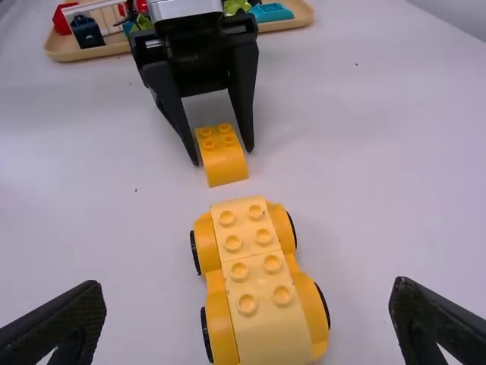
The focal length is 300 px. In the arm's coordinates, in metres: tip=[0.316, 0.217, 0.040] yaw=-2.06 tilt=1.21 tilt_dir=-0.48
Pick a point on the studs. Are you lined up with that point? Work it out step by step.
Studs: at (247, 303)
Going straight down, the gripper lands at: (249, 337)
Error right in the image ≈ -0.001 m
Error up in the image ≈ 0.013 m
Image right, in the arm's axes = (cos(yaw), sin(yaw)) = (cos(-2.06), sin(-2.06)) = (-0.470, -0.883)
Image up, in the arm's axes = (-sin(yaw), cos(yaw)) = (0.883, -0.470)
Move = error right × image right + error up × image up = -0.001 × (-0.470, -0.883) + 0.013 × (0.883, -0.470) = (0.012, -0.005) m
Target = tip + move = (0.316, 0.217) + (0.012, -0.005) = (0.328, 0.212) m
Length of the move = √(0.012² + (-0.005)²) = 0.013 m
Lined up (within 0.02 m)? 0.013 < 0.02, so yes
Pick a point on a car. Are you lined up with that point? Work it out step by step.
Car: at (254, 266)
Going straight down, the gripper lands at: (249, 337)
Error right in the image ≈ 0.003 m
Error up in the image ≈ 0.031 m
Image right, in the arm's axes = (cos(yaw), sin(yaw)) = (cos(-2.06), sin(-2.06)) = (-0.470, -0.883)
Image up, in the arm's axes = (-sin(yaw), cos(yaw)) = (0.883, -0.470)
Move = error right × image right + error up × image up = 0.003 × (-0.470, -0.883) + 0.031 × (0.883, -0.470) = (0.026, -0.017) m
Target = tip + move = (0.316, 0.217) + (0.026, -0.017) = (0.342, 0.200) m
Length of the move = √(0.026² + (-0.017)²) = 0.031 m
Lined up (within 0.02 m)? 0.031 ≥ 0.02, so no
